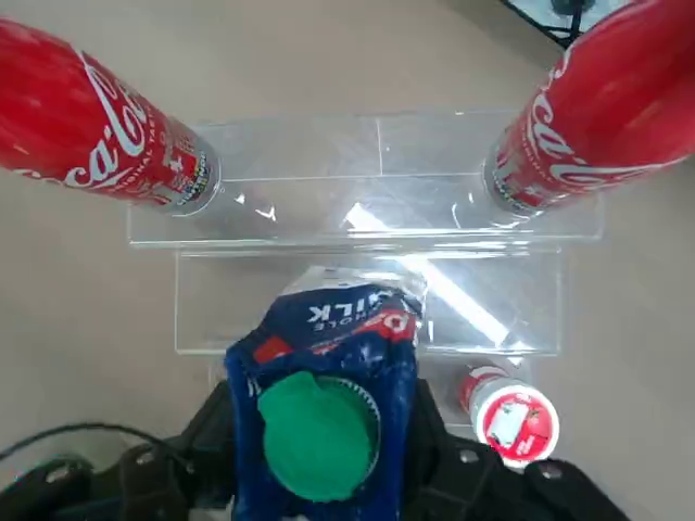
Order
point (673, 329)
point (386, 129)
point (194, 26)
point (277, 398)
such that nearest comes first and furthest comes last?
point (277, 398), point (386, 129), point (673, 329), point (194, 26)

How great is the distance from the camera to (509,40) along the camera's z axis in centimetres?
39.2

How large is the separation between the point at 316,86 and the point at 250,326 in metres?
0.24

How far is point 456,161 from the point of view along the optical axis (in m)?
0.24

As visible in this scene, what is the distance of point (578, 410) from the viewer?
381 millimetres

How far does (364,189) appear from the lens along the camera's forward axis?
0.25 m

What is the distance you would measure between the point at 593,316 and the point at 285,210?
0.986 ft

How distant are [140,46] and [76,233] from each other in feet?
0.67

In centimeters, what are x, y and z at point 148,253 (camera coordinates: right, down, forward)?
(-20.3, -1.2, 41.8)

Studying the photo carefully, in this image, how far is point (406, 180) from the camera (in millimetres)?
245

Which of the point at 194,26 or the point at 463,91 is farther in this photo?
the point at 194,26

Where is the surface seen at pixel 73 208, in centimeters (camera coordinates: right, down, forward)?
(-28.5, -5.8, 42.7)

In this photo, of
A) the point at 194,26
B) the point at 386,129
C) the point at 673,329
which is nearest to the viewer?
the point at 386,129

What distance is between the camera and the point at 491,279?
384 millimetres

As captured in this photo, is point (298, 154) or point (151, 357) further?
point (151, 357)

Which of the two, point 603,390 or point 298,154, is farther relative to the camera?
point 603,390

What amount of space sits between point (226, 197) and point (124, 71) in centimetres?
27.9

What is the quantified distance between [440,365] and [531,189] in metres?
0.24

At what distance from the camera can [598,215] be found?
0.24 m

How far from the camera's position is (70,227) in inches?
16.82

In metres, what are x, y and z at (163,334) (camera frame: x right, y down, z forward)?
(-0.187, 0.070, 0.417)

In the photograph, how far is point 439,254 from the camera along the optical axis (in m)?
0.39

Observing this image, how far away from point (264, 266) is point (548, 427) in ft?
0.89
